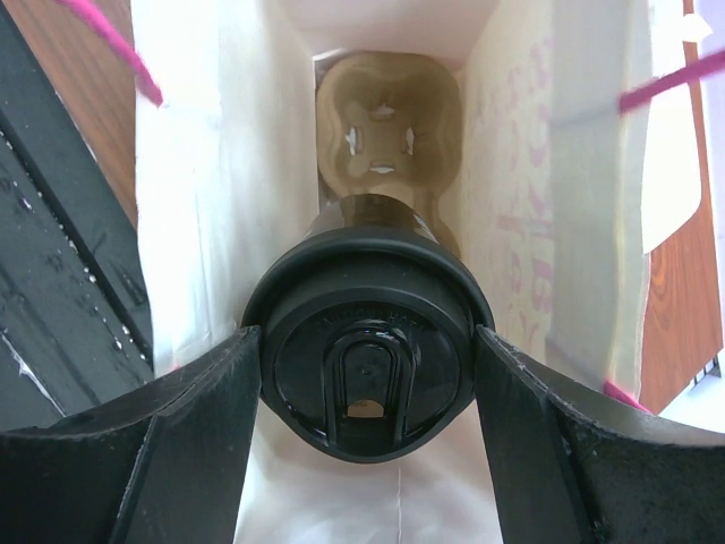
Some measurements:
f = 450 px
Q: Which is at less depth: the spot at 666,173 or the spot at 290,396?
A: The spot at 290,396.
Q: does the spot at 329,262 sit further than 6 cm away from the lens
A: Yes.
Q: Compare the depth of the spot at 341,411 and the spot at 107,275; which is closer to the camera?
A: The spot at 341,411.
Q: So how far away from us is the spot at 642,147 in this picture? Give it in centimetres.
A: Roughly 15.4 cm.
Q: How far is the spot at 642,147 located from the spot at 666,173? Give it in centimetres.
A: Roughly 47.3 cm.
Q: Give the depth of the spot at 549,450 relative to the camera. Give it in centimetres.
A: Roughly 8.5 cm.
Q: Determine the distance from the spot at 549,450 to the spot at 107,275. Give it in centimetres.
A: Roughly 31.2 cm.
